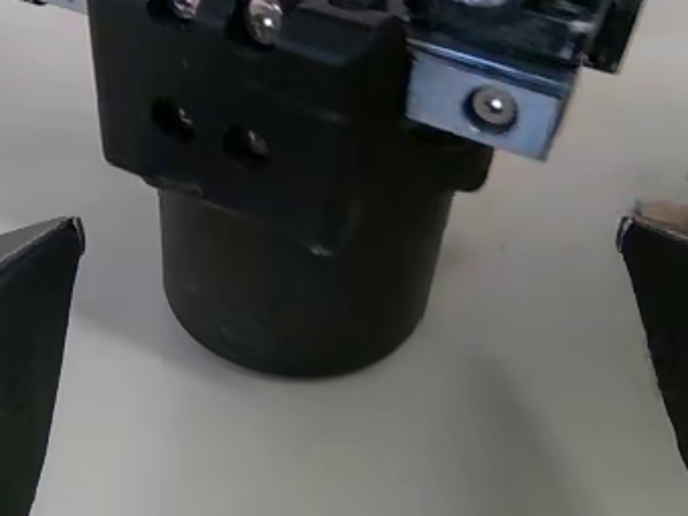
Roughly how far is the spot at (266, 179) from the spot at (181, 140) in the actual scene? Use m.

As the crow flies, the spot at (266, 179) to the spot at (181, 140) is 0.012 metres.

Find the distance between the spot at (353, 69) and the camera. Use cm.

The spot at (353, 69) appears at a camera distance of 7.8 centimetres.

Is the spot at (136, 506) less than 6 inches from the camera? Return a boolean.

True

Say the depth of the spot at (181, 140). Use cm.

From the viewpoint of this photo, the spot at (181, 140) is 9.3 centimetres away.

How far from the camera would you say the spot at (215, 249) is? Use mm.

From the lens, the spot at (215, 249) is about 112 millimetres away.

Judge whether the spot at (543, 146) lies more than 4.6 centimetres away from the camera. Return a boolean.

True

